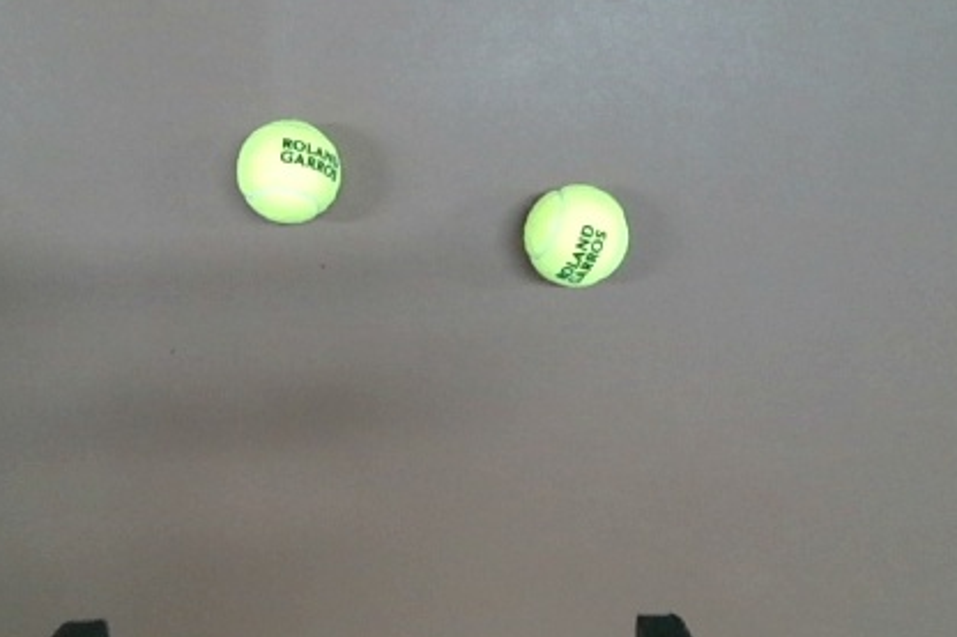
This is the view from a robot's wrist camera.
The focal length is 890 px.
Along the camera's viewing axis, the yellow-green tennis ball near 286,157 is 0.57 metres out.
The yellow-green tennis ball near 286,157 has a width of 0.06 metres.
